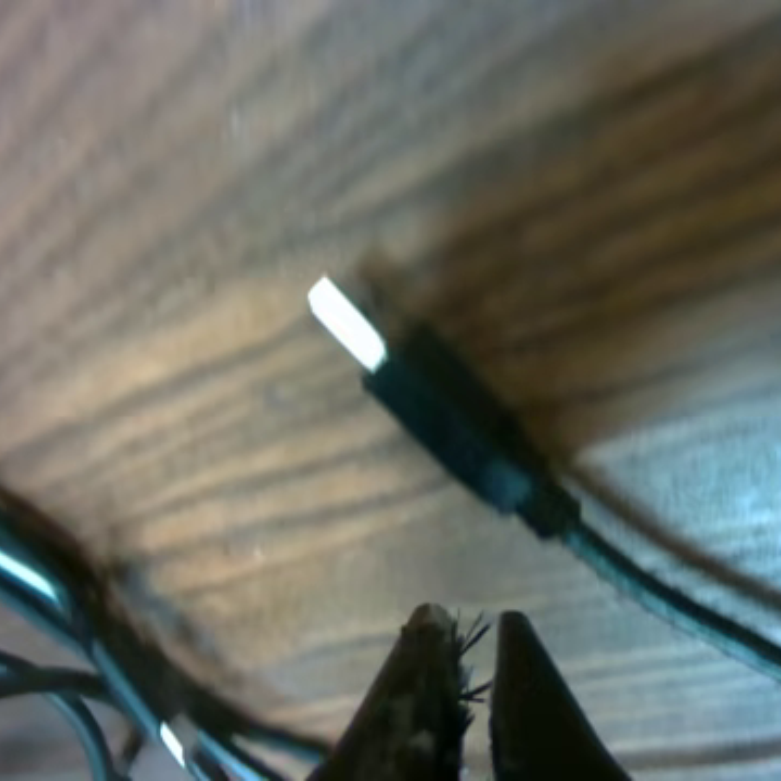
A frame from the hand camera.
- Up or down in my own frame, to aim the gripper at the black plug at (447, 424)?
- Up.
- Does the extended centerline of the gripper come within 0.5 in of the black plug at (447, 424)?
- No.
